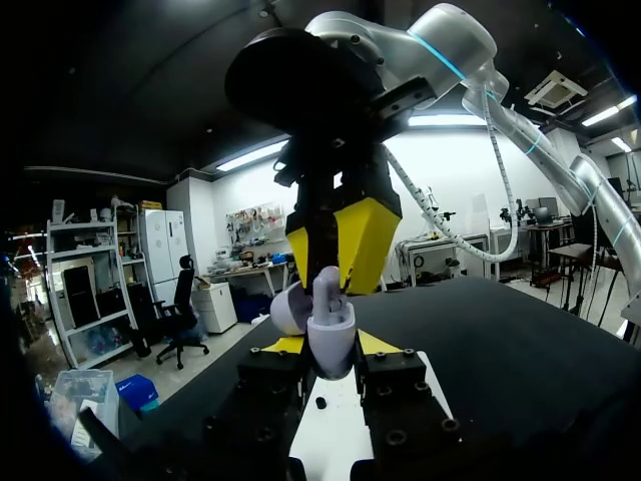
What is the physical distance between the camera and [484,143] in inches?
101.53

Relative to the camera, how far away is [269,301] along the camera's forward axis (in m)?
2.826

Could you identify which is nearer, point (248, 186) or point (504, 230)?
point (504, 230)

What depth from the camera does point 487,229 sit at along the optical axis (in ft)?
7.564

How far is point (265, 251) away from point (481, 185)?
3.651 meters

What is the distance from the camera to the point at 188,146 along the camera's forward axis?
2929 mm

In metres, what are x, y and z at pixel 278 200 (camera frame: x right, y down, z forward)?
(-0.919, -0.837, 3.301)

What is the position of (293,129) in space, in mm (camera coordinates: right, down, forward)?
(-27, -80, 120)

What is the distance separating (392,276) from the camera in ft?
9.958

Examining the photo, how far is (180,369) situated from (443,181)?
13.305 feet

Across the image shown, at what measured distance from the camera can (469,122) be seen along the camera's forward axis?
7.767ft

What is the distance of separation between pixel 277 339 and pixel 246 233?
3297 mm

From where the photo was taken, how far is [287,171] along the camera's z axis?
150mm

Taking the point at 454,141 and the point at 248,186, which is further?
the point at 248,186

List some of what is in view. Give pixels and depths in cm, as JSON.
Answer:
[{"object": "pale lilac rounded earbud case", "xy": [330, 325], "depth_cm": 9.0}]

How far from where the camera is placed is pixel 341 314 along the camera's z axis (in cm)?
9.3

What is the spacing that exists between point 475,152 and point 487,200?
32.63 inches
